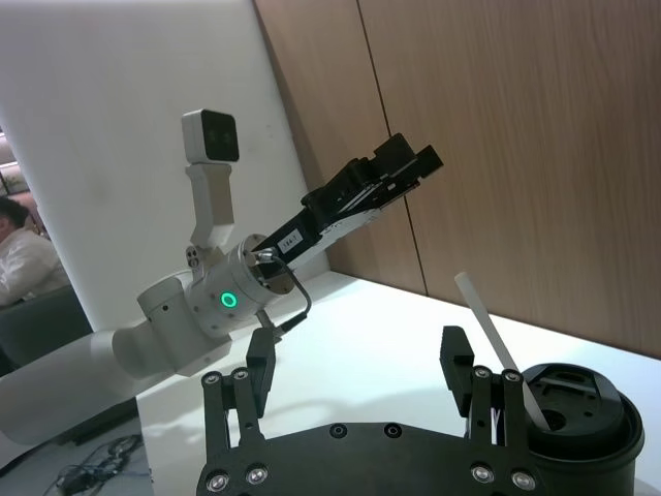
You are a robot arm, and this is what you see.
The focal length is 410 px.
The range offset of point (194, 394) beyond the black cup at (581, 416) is 38.0 cm.
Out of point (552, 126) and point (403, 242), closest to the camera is point (552, 126).
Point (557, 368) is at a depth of 30.2 cm.
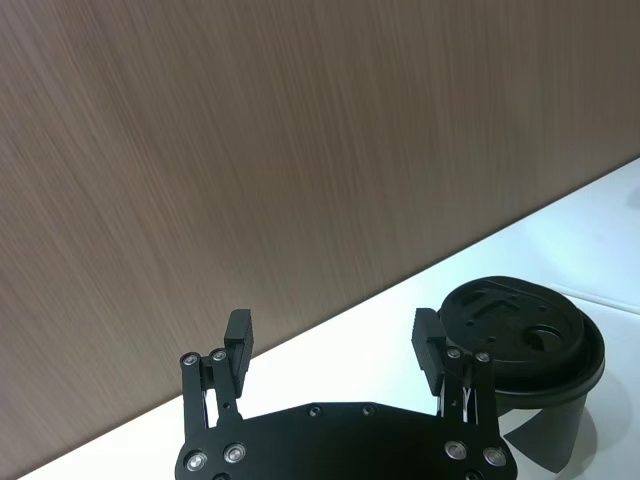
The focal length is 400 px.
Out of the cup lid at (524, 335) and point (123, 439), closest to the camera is the cup lid at (524, 335).
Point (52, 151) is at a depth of 28.8 cm.
